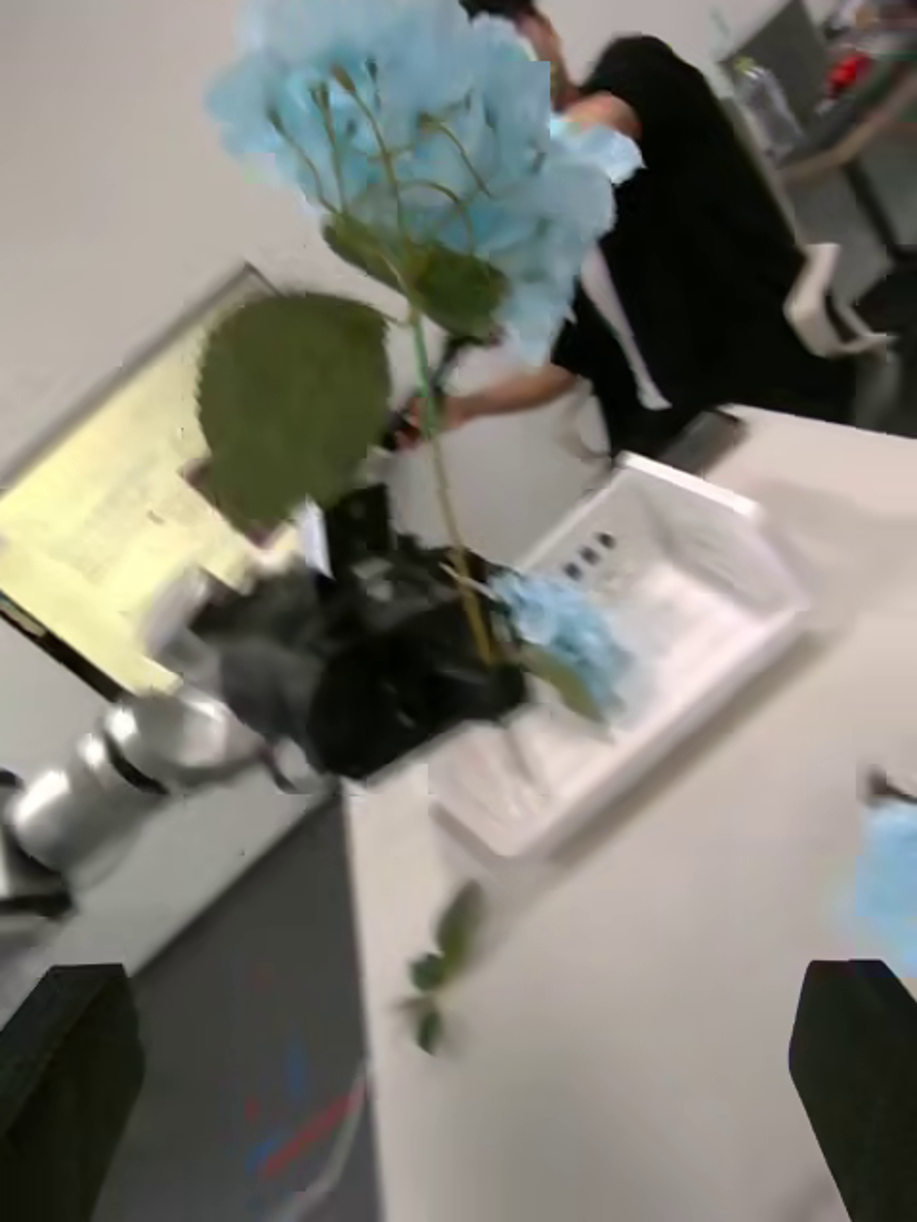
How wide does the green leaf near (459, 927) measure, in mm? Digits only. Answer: 38
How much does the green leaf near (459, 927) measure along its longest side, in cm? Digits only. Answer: 8.3
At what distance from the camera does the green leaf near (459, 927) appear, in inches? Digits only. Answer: 26.1
